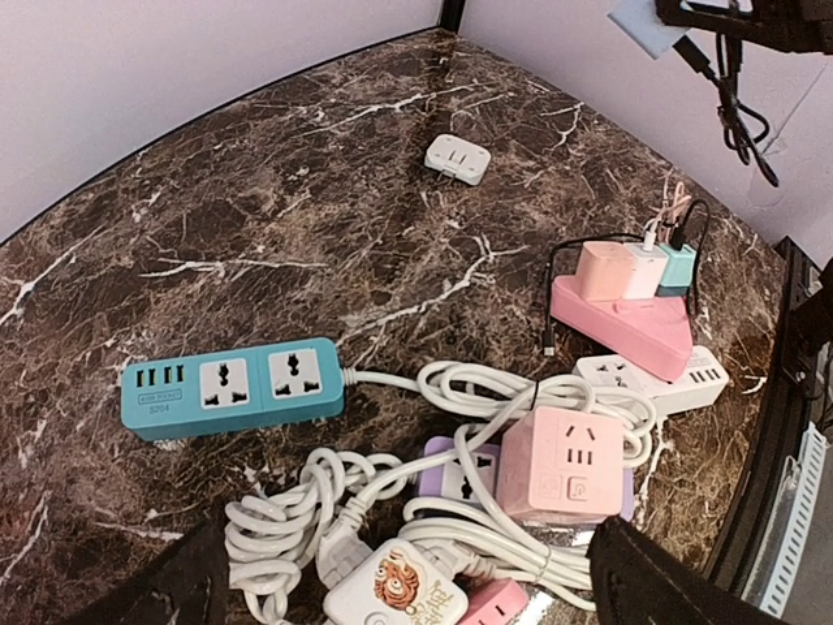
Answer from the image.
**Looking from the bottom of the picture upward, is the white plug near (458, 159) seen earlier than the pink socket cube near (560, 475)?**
No.

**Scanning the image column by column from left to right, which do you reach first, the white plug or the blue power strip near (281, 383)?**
The blue power strip.

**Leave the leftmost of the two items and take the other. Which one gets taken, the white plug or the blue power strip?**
The white plug.

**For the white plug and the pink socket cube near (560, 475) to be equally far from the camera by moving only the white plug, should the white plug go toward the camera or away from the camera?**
Toward the camera.

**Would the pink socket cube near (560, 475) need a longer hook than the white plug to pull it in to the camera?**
No.

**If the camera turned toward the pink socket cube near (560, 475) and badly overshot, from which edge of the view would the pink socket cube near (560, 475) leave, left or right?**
Left.

